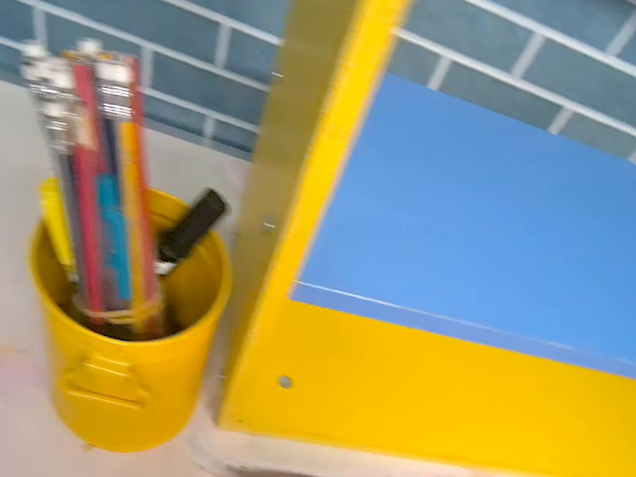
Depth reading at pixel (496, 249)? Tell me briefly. 30.8 centimetres, roughly.
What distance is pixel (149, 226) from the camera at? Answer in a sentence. The depth is 25.1 centimetres.
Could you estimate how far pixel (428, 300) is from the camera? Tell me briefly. Around 26.0 centimetres.
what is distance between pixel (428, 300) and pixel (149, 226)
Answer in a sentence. I'd say 13.9 centimetres.
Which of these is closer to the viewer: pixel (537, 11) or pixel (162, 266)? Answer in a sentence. Pixel (162, 266) is nearer.
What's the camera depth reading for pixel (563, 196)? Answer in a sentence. It's roughly 37.3 centimetres from the lens.
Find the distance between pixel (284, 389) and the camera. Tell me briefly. Roughly 35.2 centimetres from the viewpoint.
